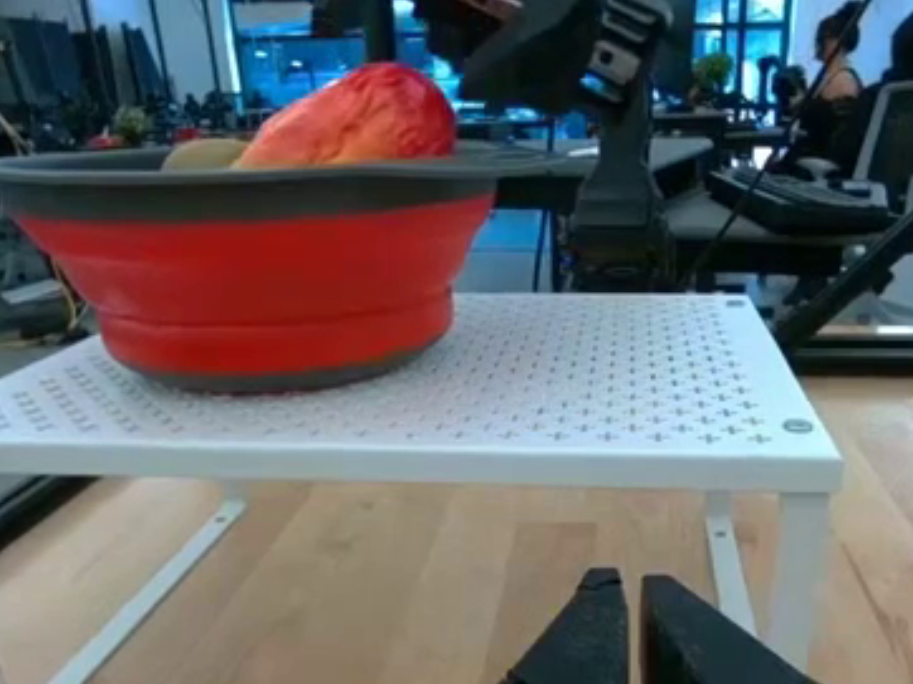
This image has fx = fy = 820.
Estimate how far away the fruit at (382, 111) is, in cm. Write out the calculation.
Actual size ≈ 6.6 cm
Edge pixels: (268, 119), (449, 107)
Size in the image = sqrt((449 - 268)^2 + (119 - 107)^2) = 181 px
Distance from the camera = focal length * actual size / size in the image = 820 * 6.6 / 181 = 29.9 cm
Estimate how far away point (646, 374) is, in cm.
32.1
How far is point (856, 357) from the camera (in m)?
0.743
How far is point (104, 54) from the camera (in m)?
3.671
